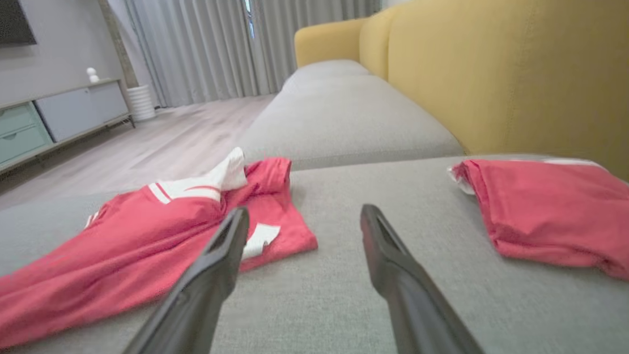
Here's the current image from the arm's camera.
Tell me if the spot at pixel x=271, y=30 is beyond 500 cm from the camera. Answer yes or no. no
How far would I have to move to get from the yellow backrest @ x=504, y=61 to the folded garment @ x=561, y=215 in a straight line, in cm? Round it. around 39 cm
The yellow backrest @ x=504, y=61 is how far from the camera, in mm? around 506 mm
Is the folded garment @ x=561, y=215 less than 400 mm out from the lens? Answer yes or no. yes
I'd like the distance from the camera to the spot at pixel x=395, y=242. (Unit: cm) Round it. around 9 cm
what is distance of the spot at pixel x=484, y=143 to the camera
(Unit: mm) around 578 mm
